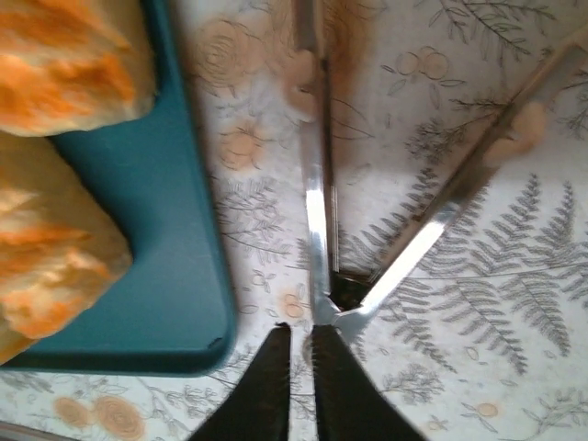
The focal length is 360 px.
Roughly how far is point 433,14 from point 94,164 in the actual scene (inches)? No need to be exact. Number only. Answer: 6
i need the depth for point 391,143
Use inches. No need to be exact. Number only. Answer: 6
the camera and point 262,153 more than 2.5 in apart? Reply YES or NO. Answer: YES
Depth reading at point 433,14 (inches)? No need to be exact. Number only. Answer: 5
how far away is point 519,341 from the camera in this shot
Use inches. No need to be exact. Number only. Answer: 6
